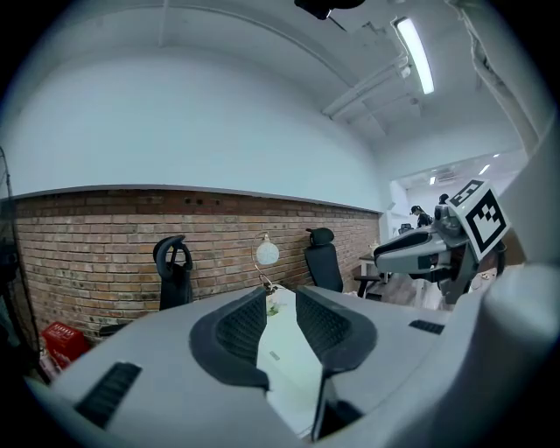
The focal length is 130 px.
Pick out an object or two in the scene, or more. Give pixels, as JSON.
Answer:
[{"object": "folder", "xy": [284, 362]}]

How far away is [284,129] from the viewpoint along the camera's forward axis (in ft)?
3.440

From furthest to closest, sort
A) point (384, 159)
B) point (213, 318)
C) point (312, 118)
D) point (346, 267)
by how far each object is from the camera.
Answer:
1. point (384, 159)
2. point (346, 267)
3. point (312, 118)
4. point (213, 318)

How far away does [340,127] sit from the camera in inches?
67.77

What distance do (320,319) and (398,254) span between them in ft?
0.502

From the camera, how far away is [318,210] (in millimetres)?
1370

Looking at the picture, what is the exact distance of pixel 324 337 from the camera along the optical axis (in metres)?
0.071

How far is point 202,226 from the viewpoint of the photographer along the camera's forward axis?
762 mm

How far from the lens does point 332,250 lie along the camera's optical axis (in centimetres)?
120.9

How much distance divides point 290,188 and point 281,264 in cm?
61.7

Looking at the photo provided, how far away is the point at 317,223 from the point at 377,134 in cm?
275.6

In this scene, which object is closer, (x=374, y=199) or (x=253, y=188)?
(x=253, y=188)

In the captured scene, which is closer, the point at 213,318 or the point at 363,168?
the point at 213,318

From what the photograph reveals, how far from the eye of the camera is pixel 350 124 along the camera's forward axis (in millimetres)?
1961

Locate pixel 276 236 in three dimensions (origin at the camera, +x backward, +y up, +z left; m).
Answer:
(-1.055, -0.107, 0.034)

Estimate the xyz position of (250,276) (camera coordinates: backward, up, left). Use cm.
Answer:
(-89.6, -38.5, 21.8)

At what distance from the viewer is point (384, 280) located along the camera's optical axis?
208.1 centimetres

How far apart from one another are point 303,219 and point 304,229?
3.96 inches
